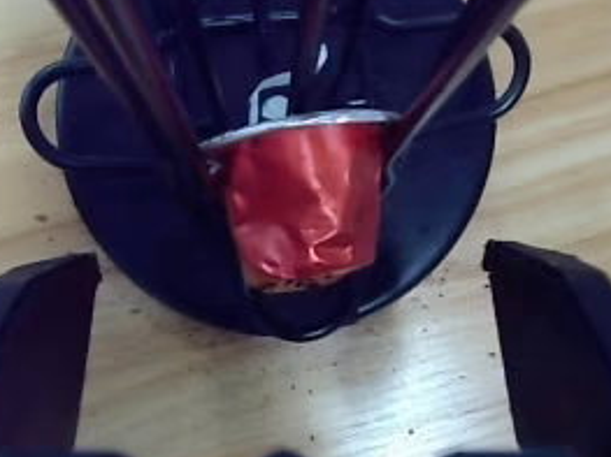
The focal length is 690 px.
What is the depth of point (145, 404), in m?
0.178
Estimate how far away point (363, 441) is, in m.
0.179
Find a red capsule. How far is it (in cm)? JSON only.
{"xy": [305, 205], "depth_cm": 12.9}
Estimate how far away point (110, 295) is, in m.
0.179
